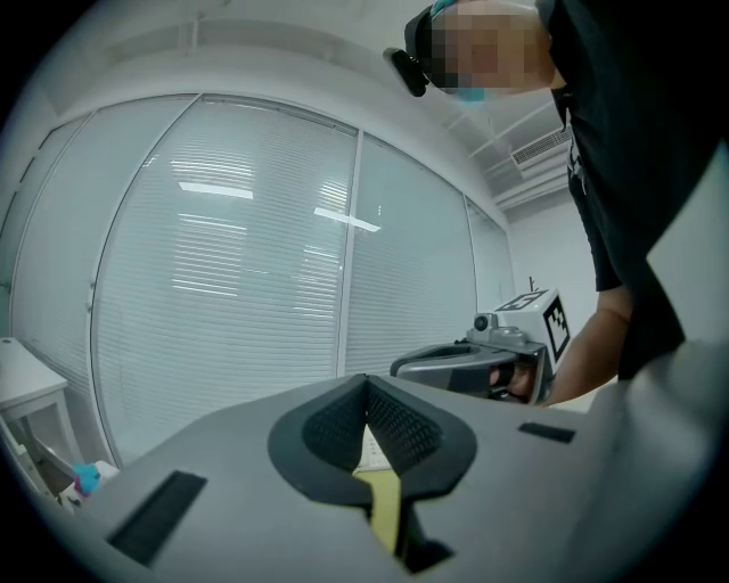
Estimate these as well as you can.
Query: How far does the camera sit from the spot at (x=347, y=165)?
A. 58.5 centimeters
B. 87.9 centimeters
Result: B. 87.9 centimeters
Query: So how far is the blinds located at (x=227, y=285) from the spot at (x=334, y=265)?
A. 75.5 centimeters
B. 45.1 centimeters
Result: B. 45.1 centimeters
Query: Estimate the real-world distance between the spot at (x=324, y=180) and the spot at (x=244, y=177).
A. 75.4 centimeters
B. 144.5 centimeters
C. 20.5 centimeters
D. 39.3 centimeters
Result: D. 39.3 centimeters
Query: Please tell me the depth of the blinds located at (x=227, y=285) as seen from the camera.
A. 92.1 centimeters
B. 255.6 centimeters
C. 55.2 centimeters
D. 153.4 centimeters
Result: C. 55.2 centimeters
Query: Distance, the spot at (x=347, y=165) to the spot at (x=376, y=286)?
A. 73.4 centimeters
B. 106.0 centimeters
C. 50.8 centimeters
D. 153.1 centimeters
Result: A. 73.4 centimeters
